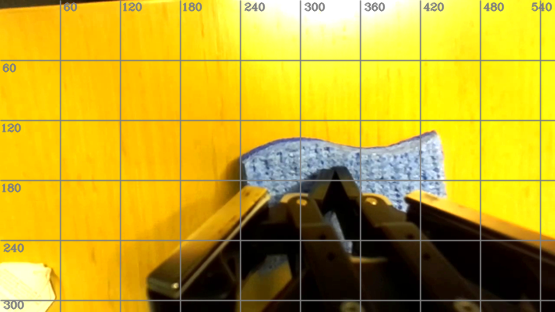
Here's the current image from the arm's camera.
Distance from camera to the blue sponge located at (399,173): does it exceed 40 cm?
no
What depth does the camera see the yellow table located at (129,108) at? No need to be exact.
~17 cm
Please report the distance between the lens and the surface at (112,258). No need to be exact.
~18 cm
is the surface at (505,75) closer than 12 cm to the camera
no
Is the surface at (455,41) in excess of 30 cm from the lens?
no
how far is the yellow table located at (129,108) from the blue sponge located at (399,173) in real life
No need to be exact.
~14 cm
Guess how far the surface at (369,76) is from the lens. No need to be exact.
~18 cm
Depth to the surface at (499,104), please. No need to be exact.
~19 cm
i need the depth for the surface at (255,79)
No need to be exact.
~18 cm
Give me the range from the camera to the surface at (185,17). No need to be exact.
~17 cm
